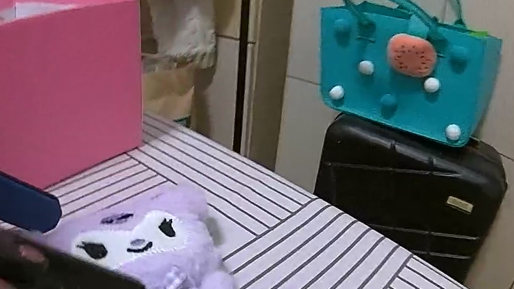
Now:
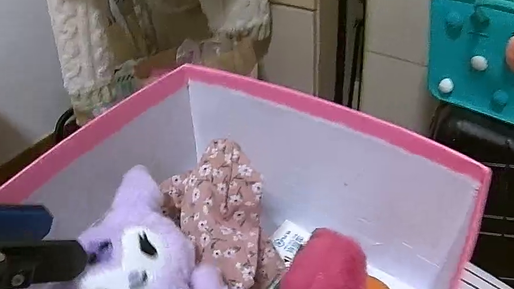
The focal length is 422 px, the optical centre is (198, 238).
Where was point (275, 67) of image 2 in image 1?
[217, 98]
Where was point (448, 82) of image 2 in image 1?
[338, 89]
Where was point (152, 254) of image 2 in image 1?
moved
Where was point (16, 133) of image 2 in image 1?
out of view
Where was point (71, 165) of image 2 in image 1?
out of view
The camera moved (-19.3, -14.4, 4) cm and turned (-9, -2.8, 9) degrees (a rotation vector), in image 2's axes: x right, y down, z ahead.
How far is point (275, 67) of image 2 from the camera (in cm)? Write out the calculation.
In image 1: (217, 98)
Lens distortion: too large to triangulate
Depth ≈ 113.1 cm
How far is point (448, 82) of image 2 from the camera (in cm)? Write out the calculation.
In image 1: (338, 89)
Lens distortion: too large to triangulate
Depth ≈ 58.5 cm
